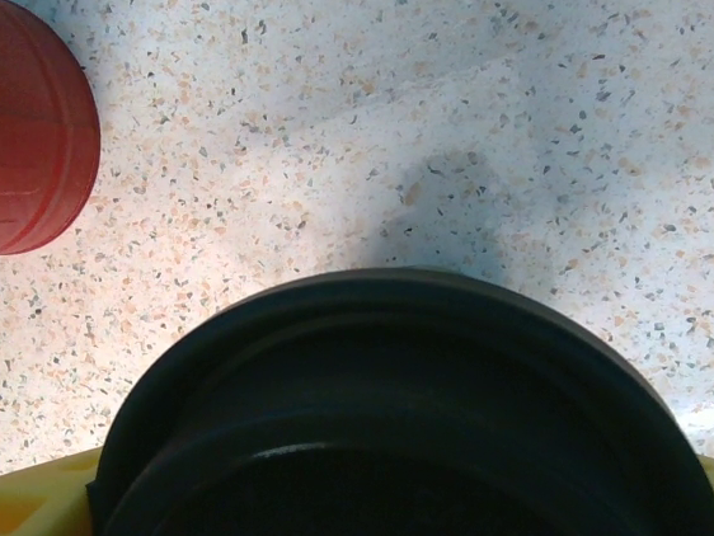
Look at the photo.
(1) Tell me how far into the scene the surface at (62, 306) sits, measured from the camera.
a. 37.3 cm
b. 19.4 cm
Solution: b
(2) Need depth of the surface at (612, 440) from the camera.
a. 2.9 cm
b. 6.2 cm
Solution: b
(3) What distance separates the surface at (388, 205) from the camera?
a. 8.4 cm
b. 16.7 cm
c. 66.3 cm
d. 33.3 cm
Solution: b
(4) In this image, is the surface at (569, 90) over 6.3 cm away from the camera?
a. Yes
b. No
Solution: a
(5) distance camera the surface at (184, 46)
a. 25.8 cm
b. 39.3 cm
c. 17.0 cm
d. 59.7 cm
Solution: c
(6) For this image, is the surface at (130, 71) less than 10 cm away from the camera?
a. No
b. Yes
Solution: a
